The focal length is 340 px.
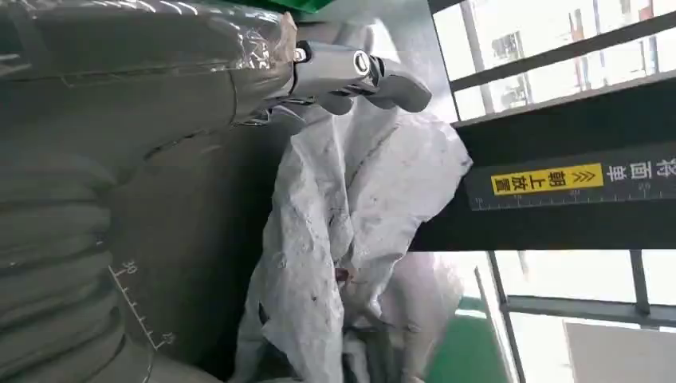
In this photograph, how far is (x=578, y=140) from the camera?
0.292m

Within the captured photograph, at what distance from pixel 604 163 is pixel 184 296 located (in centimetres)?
34.0

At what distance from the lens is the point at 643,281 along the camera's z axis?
2.028 meters

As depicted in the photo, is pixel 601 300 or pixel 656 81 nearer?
pixel 656 81

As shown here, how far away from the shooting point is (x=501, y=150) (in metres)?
0.330

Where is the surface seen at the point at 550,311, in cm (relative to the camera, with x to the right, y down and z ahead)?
(146.8, 84.6, 240.7)

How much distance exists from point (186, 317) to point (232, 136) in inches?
4.82

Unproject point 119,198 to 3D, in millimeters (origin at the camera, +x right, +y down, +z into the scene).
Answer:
(-118, 3, 177)

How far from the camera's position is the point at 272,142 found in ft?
0.899

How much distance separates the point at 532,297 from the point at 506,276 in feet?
0.743

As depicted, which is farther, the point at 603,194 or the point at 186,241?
the point at 603,194

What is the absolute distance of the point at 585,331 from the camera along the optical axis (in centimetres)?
215.5

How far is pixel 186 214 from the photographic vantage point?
8.14 inches

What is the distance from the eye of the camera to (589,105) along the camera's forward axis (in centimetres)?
27.9

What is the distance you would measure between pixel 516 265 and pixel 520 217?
2.575 metres

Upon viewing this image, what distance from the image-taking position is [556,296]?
96.37 inches

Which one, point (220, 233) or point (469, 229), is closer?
point (220, 233)
